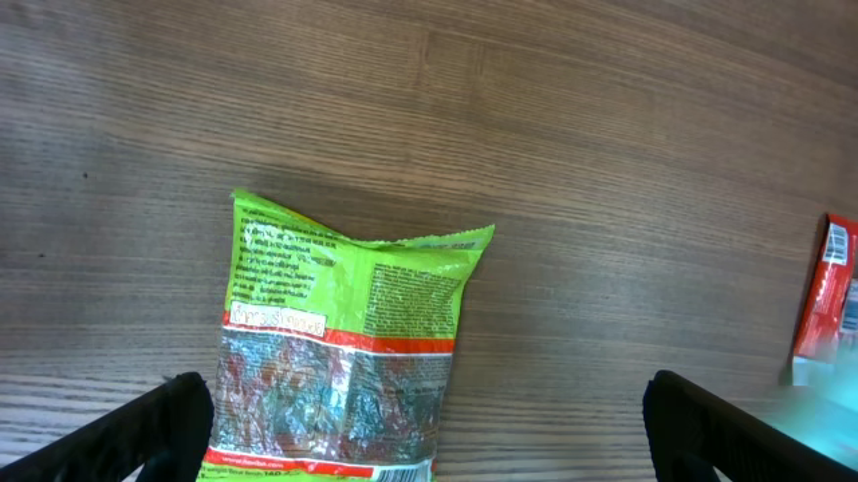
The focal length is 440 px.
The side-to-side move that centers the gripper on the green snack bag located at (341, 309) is 4.7 centimeters to the left.
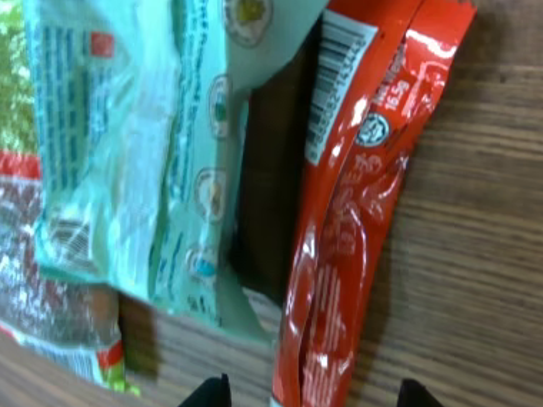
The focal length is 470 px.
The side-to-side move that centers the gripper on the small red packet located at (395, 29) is 1.7 centimeters to the right.
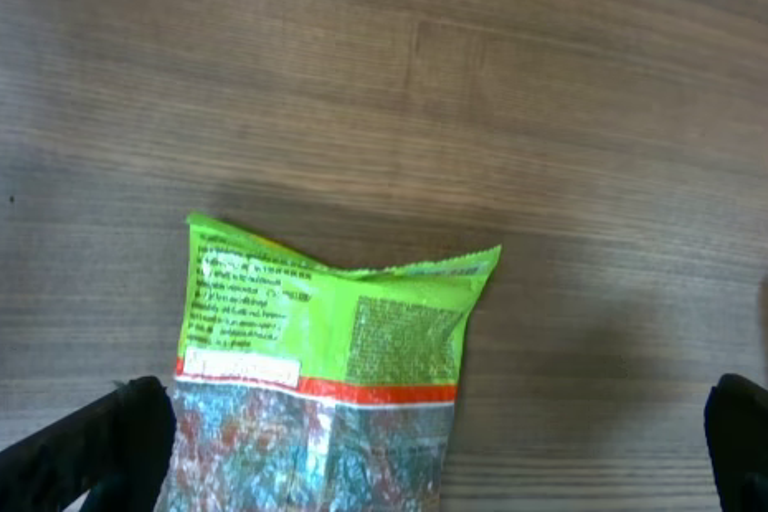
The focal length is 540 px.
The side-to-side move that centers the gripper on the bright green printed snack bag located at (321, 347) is 5.3 centimeters to the left.
